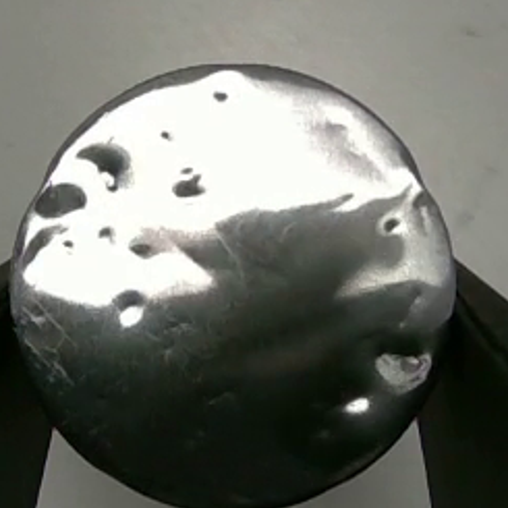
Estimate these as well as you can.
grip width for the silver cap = 0.06 meters.
